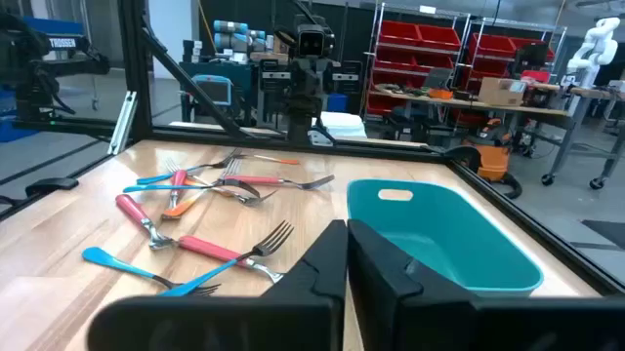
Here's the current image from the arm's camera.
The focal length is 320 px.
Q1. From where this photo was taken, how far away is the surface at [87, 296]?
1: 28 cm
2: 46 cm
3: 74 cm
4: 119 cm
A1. 1

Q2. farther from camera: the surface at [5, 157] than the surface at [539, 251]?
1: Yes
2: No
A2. 1

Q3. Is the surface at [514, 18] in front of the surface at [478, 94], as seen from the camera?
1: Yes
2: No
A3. 2

